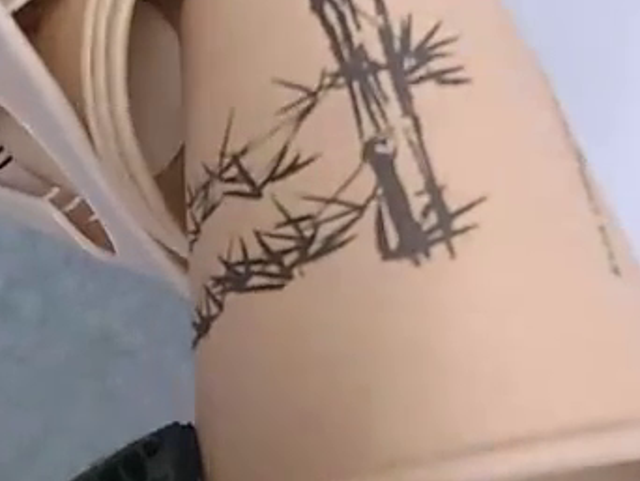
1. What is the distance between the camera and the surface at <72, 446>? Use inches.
13.1 inches
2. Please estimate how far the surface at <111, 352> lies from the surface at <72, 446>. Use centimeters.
4.1 centimeters
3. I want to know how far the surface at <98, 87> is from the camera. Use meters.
0.144 meters
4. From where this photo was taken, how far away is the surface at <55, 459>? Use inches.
12.9 inches
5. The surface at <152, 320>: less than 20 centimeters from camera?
no
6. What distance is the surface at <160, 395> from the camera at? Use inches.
14.2 inches
